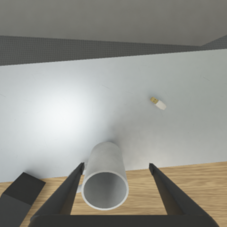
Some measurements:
Q1. Roughly how far is the block near column 15, row 202 from the plug near column 158, row 103 in the actual scene?
A1. The distance is about 30.3 centimeters.

Q2. Roughly how far is the spot at column 181, row 4 from the mug near column 104, row 184 in the actual scene?
A2. The distance is about 75.1 centimeters.

Q3. Roughly how far is the spot at column 79, row 56 from the spot at column 136, row 139 in the actual scene?
A3. The distance is about 99.7 centimeters.

Q4. Roughly how far is the spot at column 159, row 69 from the spot at column 49, row 64 in the actual scene?
A4. The distance is about 19.6 centimeters.

Q5. Roughly how far is the spot at column 155, row 152 from the spot at column 184, row 156 in the actual scene?
A5. The distance is about 6.4 centimeters.

Q6. Which is closer to where the photo was taken from, the block near column 15, row 202 or the spot at column 79, row 56?
A6. The block near column 15, row 202 is closer.

Q7. Compute the depth of the plug near column 158, row 103 in camera coordinates.
A7. 22.7 centimeters, roughly.

